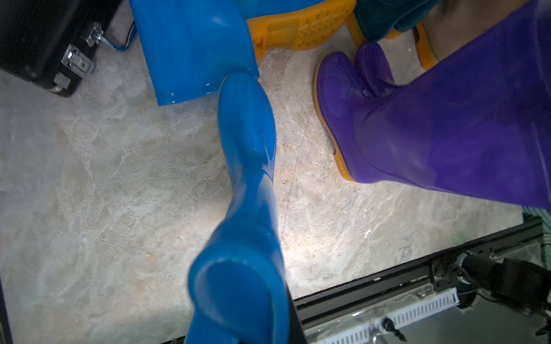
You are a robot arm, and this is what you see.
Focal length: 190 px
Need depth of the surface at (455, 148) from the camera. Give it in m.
0.203 meters.
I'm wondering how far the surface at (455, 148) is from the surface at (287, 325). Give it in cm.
24.1 centimeters.
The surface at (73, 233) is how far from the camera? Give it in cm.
29.9 centimeters.
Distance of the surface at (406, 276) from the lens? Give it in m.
0.434 meters.
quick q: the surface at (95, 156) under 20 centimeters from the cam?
No.
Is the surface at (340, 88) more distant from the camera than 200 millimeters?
Yes.
